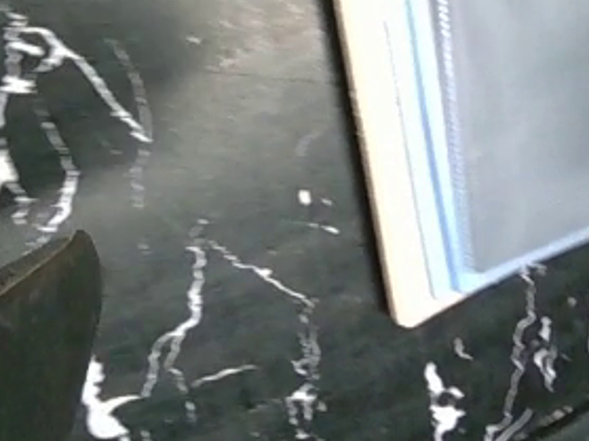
Q: Point (556, 357) farther than point (159, 22) by? Reply in plain English.
A: Point (556, 357) sits deeper in the scene than point (159, 22), by 94 mm.
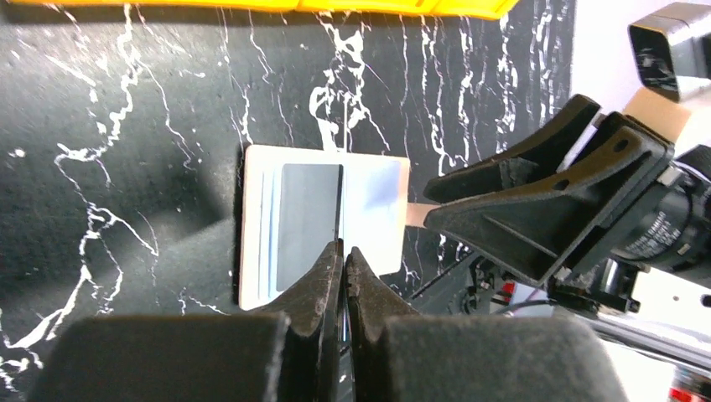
Q: Point (387, 225) farther than point (84, 259) by? Reply in plain English.
A: Point (387, 225) sits deeper in the scene than point (84, 259), by 140 mm.
